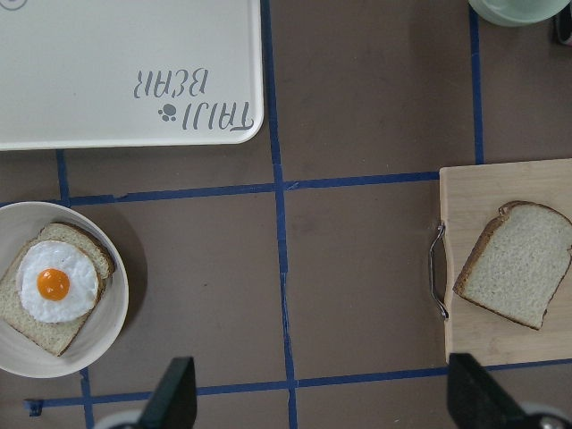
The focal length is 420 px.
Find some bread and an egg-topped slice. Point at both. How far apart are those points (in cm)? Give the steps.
Bread: pixel (515, 268), depth: about 46.9 cm
Egg-topped slice: pixel (56, 277), depth: about 45.2 cm
Gap in the image plane: about 50.8 cm
Depth gap = 46.9 - 45.2 = 1.7 cm
Total distance = sqrt(gap in the image plane^2 + depth gap^2) = sqrt(50.8^2 + 1.7^2) = 50.8 cm
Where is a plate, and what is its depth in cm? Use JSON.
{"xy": [22, 219], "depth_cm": 46.1}
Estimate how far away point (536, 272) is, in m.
0.470
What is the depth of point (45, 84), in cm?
46.1
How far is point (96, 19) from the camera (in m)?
0.457
